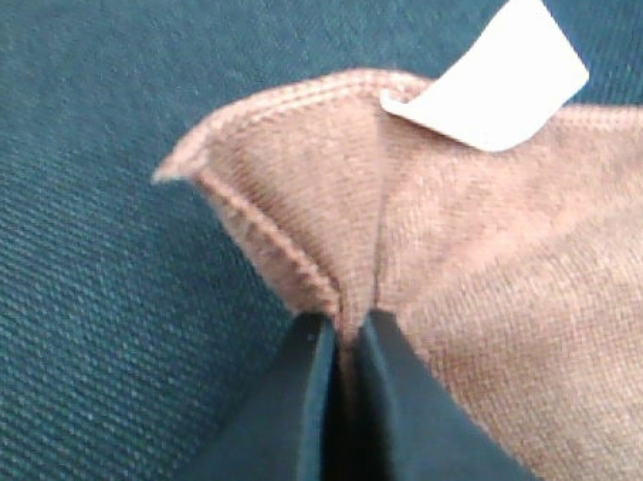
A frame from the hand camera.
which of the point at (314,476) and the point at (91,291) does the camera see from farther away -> the point at (91,291)
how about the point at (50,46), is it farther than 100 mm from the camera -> yes
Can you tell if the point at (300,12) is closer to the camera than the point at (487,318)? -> no
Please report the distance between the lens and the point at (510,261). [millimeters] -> about 145 mm
